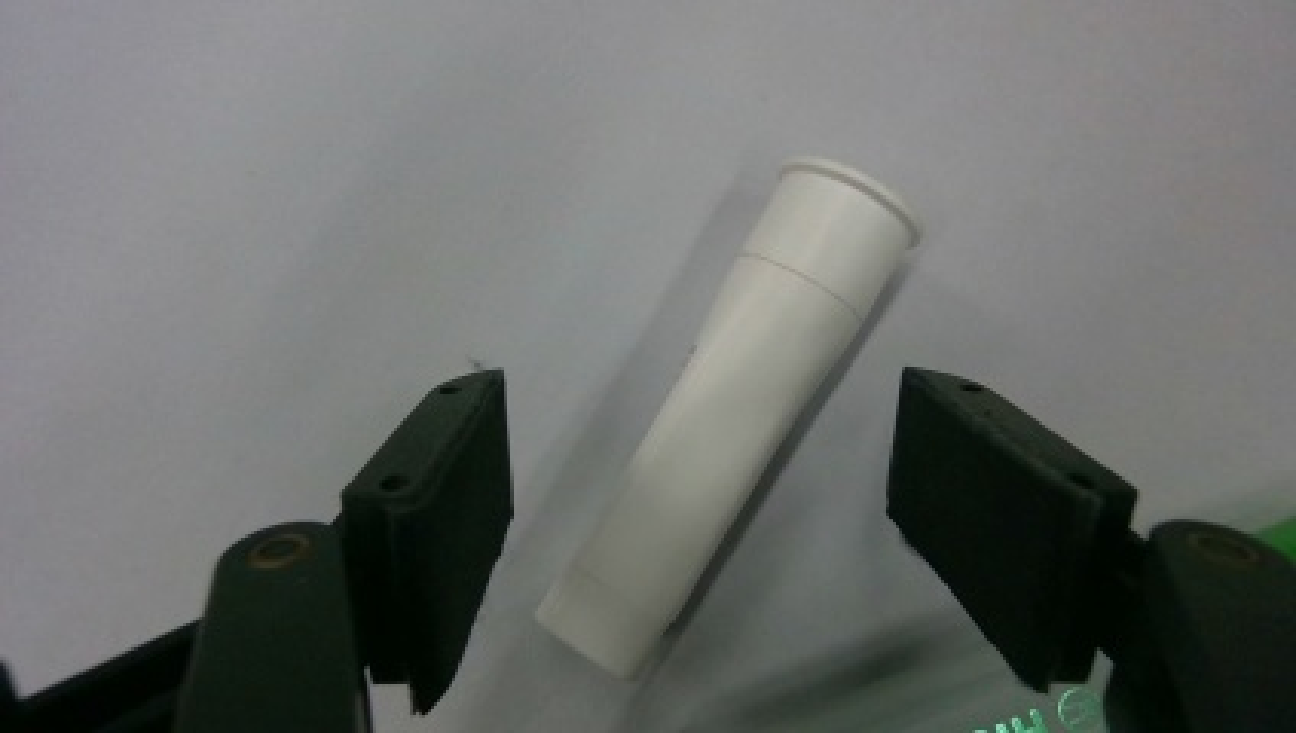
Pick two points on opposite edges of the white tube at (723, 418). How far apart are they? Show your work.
True size ≈ 9.0 cm
Edges: (584, 654), (866, 178)
Apparent size = √((866 - 584)² + (654 - 178)²) = 553 px
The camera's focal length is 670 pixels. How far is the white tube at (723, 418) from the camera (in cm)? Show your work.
Distance = focal length · true size / apparent size = 670 · 9.0 / 553 = 10.9 cm
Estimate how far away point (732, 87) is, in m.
0.134
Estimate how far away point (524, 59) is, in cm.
13.9
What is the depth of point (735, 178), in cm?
13.2
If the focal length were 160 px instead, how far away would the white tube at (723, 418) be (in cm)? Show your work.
Distance = focal length · true size / apparent size = 160 · 9.0 / 553 = 2.6 cm
